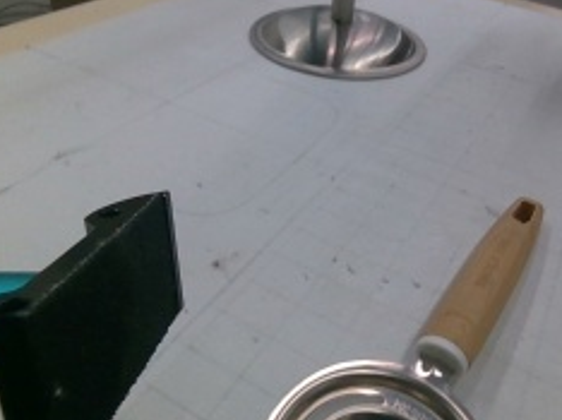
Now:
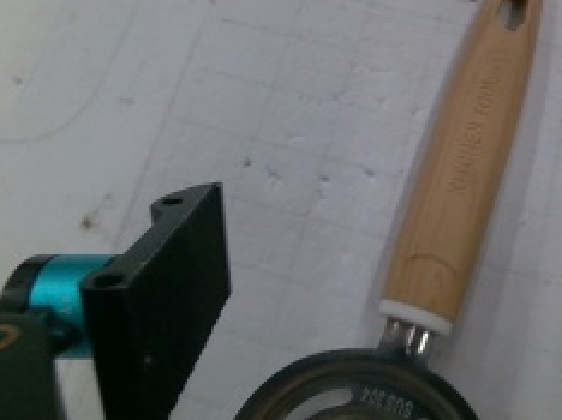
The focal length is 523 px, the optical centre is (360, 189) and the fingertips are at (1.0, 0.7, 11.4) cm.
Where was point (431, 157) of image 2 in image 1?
[463, 269]
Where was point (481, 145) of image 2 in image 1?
[497, 268]
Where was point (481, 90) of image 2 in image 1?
[499, 243]
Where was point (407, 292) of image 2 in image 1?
[440, 330]
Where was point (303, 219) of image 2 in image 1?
[365, 299]
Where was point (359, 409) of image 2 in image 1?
[389, 414]
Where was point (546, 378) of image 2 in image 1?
out of view
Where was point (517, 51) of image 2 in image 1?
[524, 233]
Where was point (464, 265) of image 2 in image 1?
[482, 327]
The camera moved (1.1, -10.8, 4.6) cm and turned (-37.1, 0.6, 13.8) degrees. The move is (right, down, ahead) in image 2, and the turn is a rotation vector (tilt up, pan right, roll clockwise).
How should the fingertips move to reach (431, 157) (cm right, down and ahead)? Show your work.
Same point in image 1: (463, 269)
Lens distortion: small
With the camera's turn undone = (463, 269) rotated by (37.1, -0.6, -13.8) degrees = (444, -123)
Disparity in y = -123 - 157 = -280 px
Pixels from centre = -123 - 189 = -312 px
Depth = (focal length * move down - pixels from centre * move ahead) / disparity = (523 * (-10.8) - (-312) * 4.6) / (-280) = (-5648.4 - (-1435.2)) / (-280) = -4213.2 / (-280) = 15.0 cm
Right of the camera = (x - centre x) * depth / focal length = (431 - 360) * 15.0 / 523 = 2.0 cm
Down from the camera = (y - centre y) * depth / focal length = (157 - 189) * 15.0 / 523 = -0.9 cm
Offset = (right, down, depth) - fingertips = (2.0, -0.9, 15.0) - (1.0, 0.7, 11.4) = (1.0, -1.6, 3.6) cm
Would the fingertips close on that exact spot? no
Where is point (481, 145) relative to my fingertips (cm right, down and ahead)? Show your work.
Same point in image 1: (497, 268)
Lens distortion: small
With the camera's turn undone = (497, 268) rotated by (37.1, -0.6, -13.8) degrees = (482, -134)
Disparity in y = -134 - 145 = -279 px
Pixels from centre = -134 - 189 = -323 px
Depth = (focal length * move down - pixels from centre * move ahead) / disparity = (523 * (-10.8) - (-323) * 4.6) / (-279) = (-5648.4 - (-1485.8)) / (-279) = -4162.6 / (-279) = 14.9 cm
Right of the camera = (x - centre x) * depth / focal length = (481 - 360) * 14.9 / 523 = 3.4 cm
Down from the camera = (y - centre y) * depth / focal length = (145 - 189) * 14.9 / 523 = -1.3 cm
Offset = (right, down, depth) - fingertips = (3.4, -1.3, 14.9) - (1.0, 0.7, 11.4) = (2.4, -2.0, 3.5) cm
Would the fingertips close on that exact spot? no
